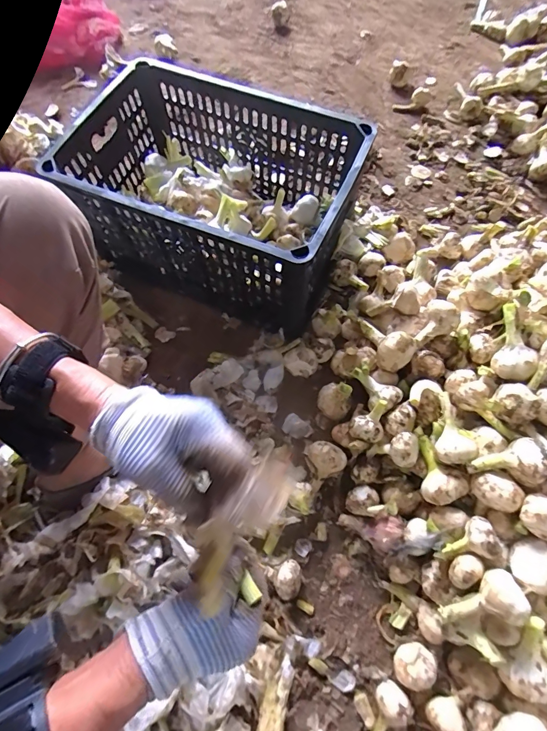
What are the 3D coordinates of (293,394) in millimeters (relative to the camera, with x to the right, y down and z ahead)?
(35, 52, 675)

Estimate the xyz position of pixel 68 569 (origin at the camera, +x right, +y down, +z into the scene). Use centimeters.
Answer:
(-27.1, 27.0, 50.2)

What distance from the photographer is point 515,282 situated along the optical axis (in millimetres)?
654

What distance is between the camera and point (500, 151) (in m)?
0.928

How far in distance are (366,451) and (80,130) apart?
0.685 meters

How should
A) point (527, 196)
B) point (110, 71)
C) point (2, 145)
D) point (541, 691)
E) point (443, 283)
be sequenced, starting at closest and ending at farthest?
1. point (541, 691)
2. point (443, 283)
3. point (2, 145)
4. point (527, 196)
5. point (110, 71)

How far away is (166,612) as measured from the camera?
0.911ft

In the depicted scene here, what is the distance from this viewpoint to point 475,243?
0.760 m

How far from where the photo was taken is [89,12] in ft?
3.332

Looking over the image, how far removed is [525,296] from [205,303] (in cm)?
53.0

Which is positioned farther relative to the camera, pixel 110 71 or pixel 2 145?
pixel 110 71

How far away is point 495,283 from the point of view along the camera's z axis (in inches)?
24.21

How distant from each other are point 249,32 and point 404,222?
83.1cm

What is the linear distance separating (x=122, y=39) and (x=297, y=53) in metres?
0.502

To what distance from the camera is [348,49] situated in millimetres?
1141

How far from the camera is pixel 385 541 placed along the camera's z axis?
1.782 feet

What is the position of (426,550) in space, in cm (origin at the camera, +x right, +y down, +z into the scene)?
(21.0, 25.5, 52.2)

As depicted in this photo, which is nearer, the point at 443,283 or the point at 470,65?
the point at 443,283

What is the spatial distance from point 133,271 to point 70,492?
41.6cm

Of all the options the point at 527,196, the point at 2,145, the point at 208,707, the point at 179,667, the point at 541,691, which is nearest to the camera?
the point at 179,667

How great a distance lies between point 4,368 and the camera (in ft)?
0.899

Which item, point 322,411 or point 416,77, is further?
point 416,77

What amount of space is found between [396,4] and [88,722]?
1.841 meters
